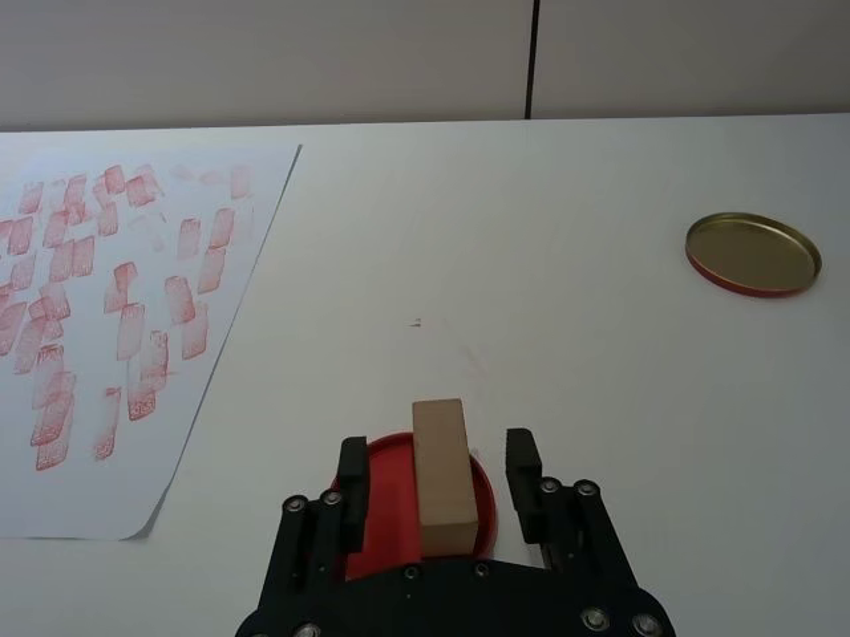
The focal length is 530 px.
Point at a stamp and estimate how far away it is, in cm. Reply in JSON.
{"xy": [441, 471], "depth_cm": 16.0}
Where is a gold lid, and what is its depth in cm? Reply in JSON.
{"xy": [752, 254], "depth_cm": 29.3}
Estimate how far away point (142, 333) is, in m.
0.280
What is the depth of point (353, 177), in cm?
36.7
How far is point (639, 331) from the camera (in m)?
0.264
